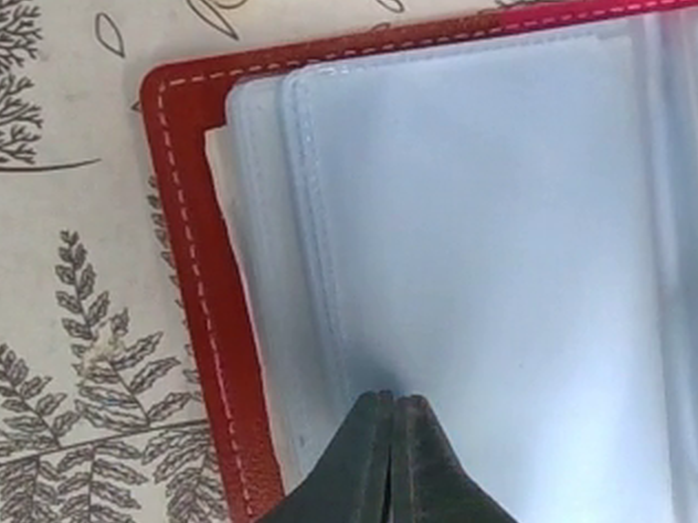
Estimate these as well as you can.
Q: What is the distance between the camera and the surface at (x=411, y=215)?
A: 14.9 cm
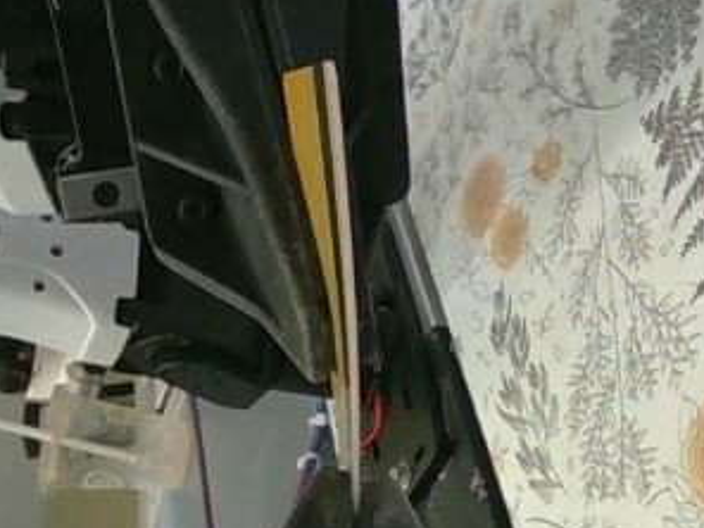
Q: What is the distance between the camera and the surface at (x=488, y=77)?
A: 52.2 cm
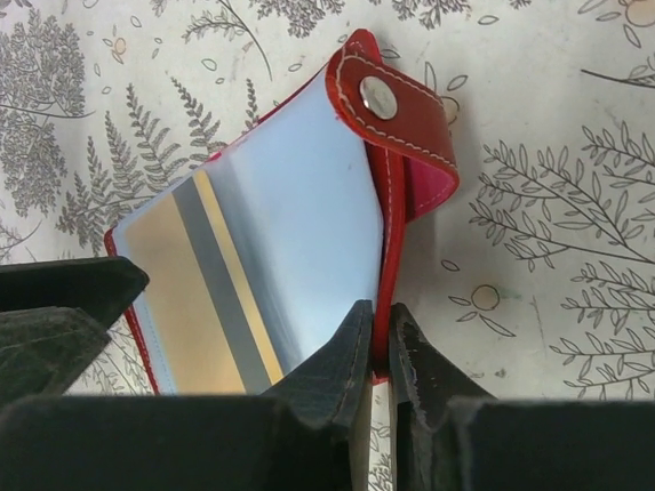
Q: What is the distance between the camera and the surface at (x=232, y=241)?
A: 19.3 cm
